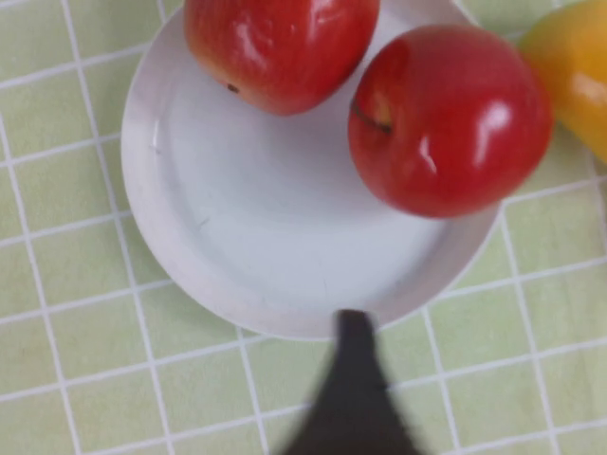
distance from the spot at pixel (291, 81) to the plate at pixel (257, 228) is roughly 3.6 in
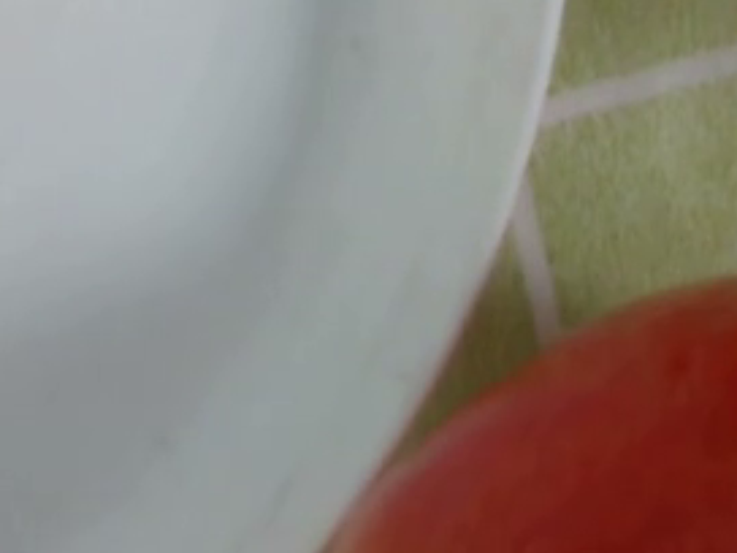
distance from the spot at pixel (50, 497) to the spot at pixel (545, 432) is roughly 2.6 in
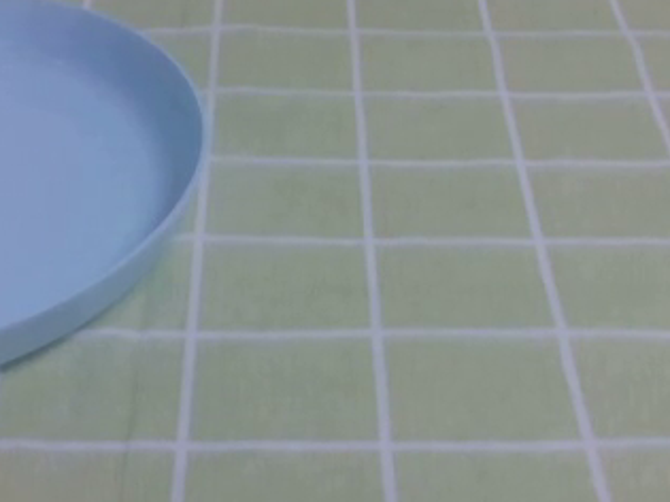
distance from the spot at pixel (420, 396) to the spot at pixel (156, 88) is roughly 6.2 in
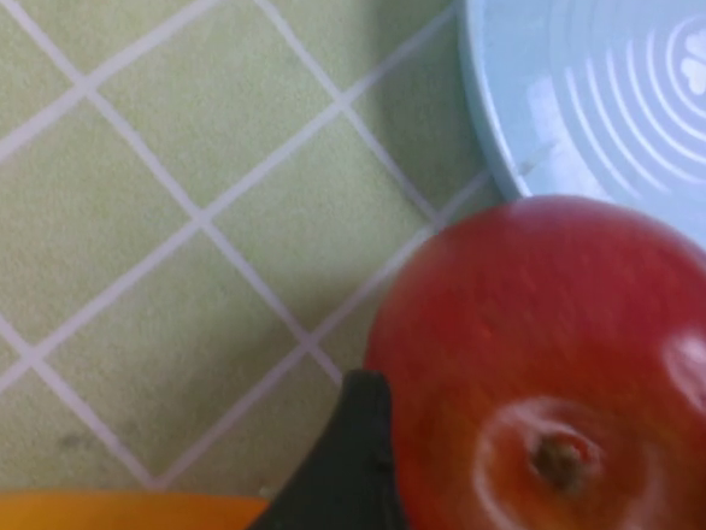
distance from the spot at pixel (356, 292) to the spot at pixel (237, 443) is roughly 1.8 in
